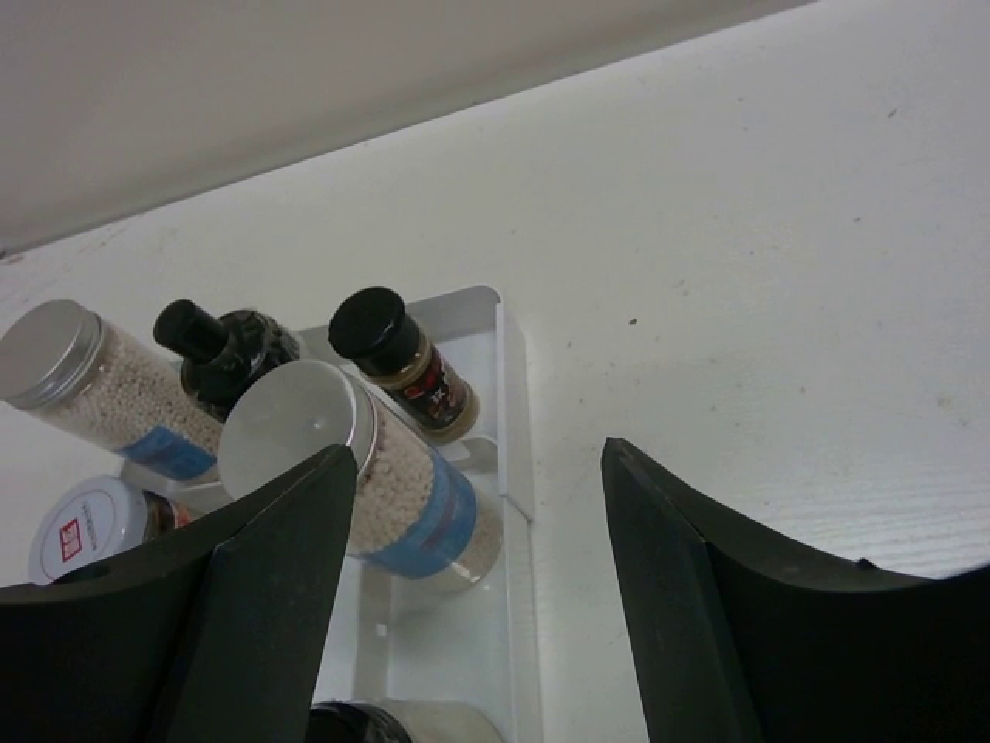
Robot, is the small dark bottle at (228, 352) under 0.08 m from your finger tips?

No.

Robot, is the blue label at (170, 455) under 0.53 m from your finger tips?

Yes.

